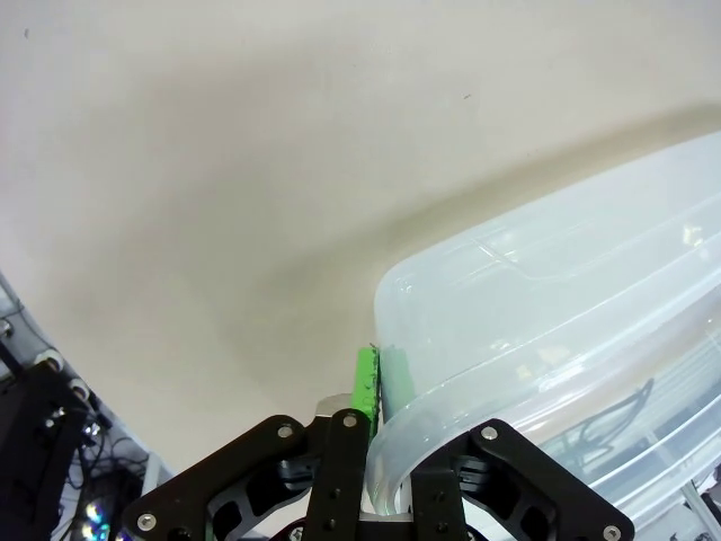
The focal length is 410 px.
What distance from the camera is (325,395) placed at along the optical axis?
0.21 m

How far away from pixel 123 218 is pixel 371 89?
0.11m

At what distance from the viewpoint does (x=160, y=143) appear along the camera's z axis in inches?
5.46

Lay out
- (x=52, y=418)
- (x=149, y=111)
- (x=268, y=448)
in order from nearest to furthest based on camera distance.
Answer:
(x=268, y=448) < (x=149, y=111) < (x=52, y=418)

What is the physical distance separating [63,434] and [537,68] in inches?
56.76

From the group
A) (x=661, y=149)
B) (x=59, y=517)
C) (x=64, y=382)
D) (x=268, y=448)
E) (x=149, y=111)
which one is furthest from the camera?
(x=64, y=382)

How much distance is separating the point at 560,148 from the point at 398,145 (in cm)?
7.9

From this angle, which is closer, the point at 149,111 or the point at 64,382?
the point at 149,111

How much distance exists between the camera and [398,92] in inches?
5.75

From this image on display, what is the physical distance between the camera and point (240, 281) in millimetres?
173

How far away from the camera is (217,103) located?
0.447ft

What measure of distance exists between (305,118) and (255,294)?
7.9 centimetres

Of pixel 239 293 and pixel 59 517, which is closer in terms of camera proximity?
pixel 239 293

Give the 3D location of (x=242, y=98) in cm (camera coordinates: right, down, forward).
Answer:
(-4.4, -6.6, 13.7)

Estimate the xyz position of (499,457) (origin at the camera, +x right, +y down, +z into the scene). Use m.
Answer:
(0.035, 0.046, 0.092)

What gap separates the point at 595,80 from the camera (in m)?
0.15

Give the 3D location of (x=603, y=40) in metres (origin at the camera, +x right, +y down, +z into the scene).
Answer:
(0.113, -0.110, 0.144)

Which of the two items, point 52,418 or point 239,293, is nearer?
point 239,293

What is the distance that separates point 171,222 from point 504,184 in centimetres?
14.4

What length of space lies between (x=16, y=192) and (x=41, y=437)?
121.2cm

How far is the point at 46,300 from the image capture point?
15.9 centimetres

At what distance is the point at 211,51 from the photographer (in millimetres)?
126

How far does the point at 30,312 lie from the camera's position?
0.16m
